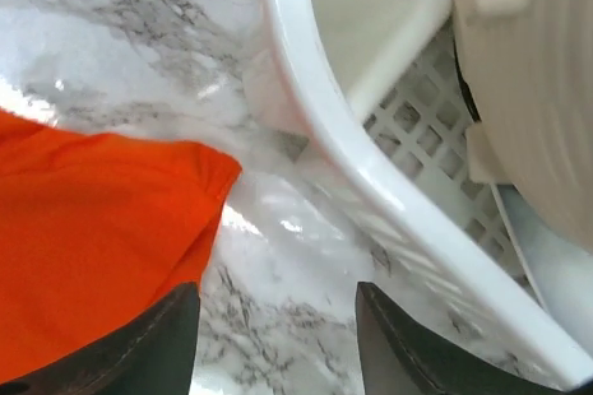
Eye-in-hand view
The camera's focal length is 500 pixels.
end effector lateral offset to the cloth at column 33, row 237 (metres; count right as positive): -0.124
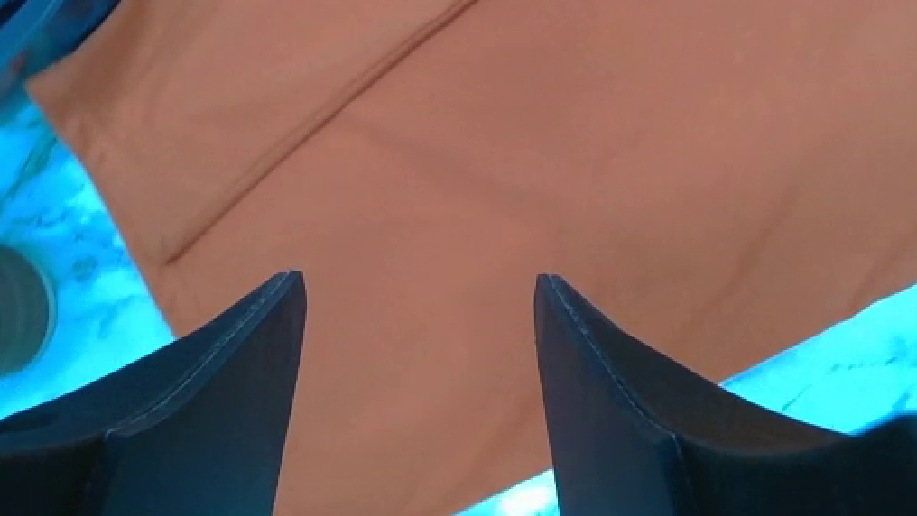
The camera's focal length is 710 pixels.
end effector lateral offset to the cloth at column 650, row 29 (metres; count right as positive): 0.093
